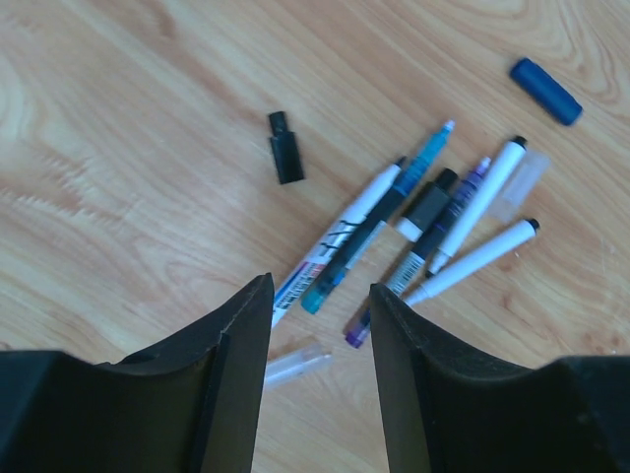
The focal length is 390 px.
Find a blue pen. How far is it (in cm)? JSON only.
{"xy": [408, 179], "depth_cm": 19.2}
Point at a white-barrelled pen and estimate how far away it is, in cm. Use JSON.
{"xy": [522, 232], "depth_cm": 20.3}
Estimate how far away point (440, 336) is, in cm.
9.1
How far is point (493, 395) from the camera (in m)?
0.04
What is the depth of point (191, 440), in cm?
6.5
